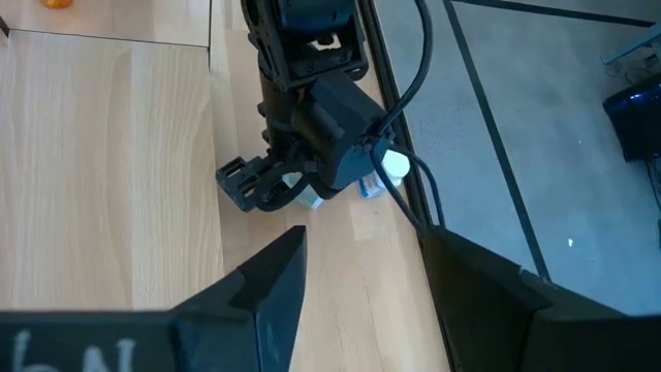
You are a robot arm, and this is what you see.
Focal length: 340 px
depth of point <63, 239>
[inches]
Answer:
12.4 inches
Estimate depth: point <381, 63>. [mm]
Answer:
558 millimeters
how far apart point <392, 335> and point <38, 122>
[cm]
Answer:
47.1 centimeters
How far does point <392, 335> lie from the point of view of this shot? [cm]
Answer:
44.4 centimeters
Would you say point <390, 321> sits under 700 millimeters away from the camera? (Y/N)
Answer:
Y
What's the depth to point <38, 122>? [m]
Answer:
0.336 meters
